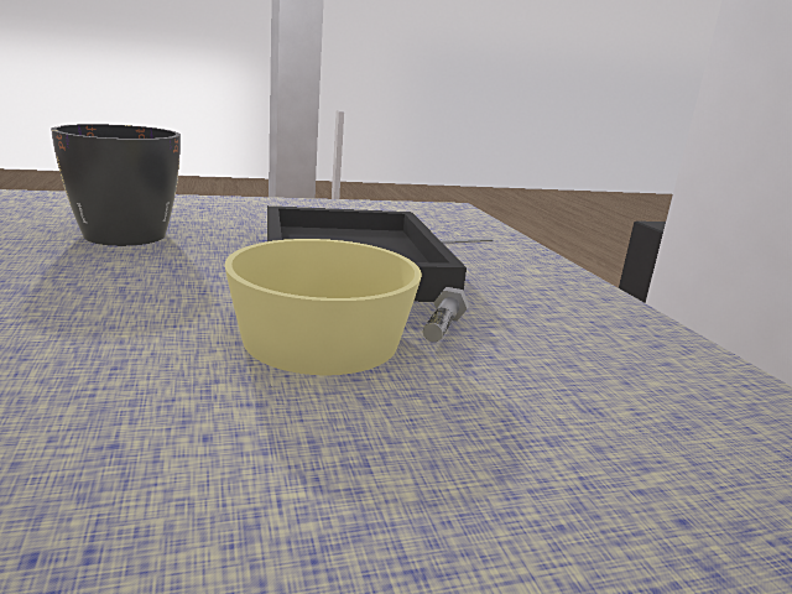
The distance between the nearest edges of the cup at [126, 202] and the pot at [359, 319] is 15 cm.
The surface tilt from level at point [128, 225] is 75°.
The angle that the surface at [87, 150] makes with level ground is 87°.
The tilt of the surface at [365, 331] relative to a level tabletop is 78°.
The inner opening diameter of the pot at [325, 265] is 10 cm.
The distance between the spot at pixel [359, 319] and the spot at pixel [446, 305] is 9 cm.
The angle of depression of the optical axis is 20°.
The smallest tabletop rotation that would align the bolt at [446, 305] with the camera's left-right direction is 73°.
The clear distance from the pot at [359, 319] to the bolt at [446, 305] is 1 cm.
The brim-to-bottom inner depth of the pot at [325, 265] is 4 cm.
